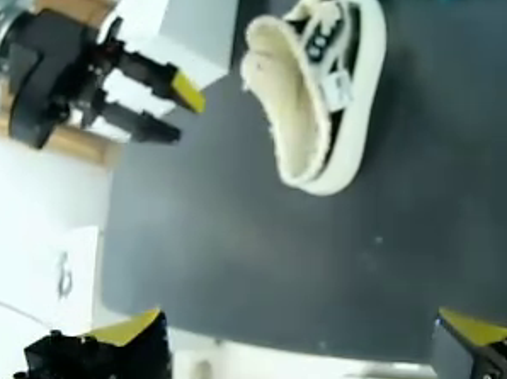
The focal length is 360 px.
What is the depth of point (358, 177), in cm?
35.8
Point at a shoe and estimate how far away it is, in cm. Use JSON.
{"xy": [310, 65], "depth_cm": 30.5}
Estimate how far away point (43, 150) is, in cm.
125.1
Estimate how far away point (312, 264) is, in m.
0.37
